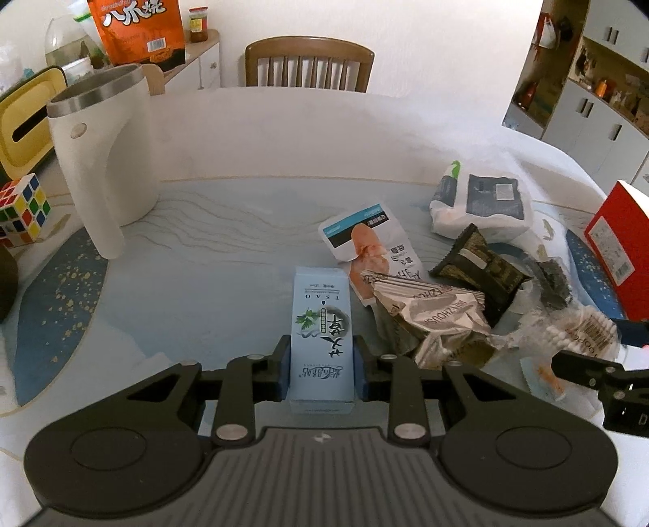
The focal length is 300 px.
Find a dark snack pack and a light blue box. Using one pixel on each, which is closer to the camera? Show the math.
Dark snack pack: pixel (469, 262), depth ≈ 21.7 cm
Light blue box: pixel (321, 333), depth ≈ 13.0 cm
Depths: 13.0 < 21.7
Closer: light blue box
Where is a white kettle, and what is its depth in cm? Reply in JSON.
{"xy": [100, 119], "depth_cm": 14.4}
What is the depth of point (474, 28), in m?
0.799
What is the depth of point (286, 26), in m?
0.827
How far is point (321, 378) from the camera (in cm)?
11.9
